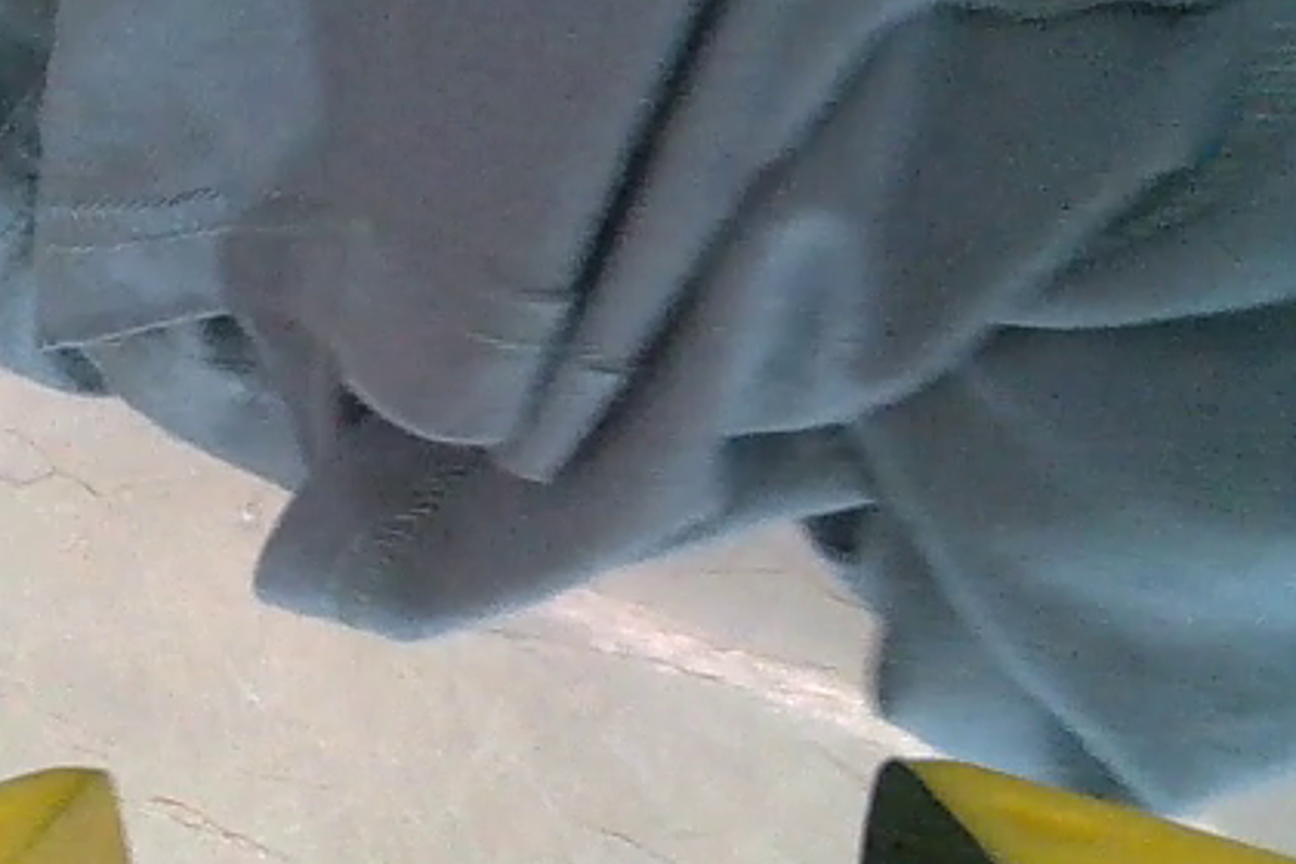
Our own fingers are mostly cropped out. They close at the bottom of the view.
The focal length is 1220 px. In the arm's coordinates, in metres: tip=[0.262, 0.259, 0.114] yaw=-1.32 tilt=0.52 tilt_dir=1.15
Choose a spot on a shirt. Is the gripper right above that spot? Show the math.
Shirt: pixel (430, 523)
Going straight down, the gripper lands at: (728, 552)
Gap right in the picture ≈ -0.037 m
Gap up in the picture ≈ 0.004 m
Picture right, in the arm's axes = (cos(yaw), sin(yaw)) = (cos(-1.32), sin(-1.32)) = (0.248, -0.969)
Picture up, in the arm's axes = (-sin(yaw), cos(yaw)) = (0.969, 0.248)
Move = gap right × picture right + gap up × picture up = -0.037 × (0.248, -0.969) + 0.004 × (0.969, 0.248) = (-0.005, 0.037) m
Goal = tip + move = (0.262, 0.259) + (-0.005, 0.037) = (0.257, 0.296) m
Distance to move = √((-0.005)² + 0.037²) = 0.037 m
Lined up (within 0.02 m)? 0.037 ≥ 0.02, so no
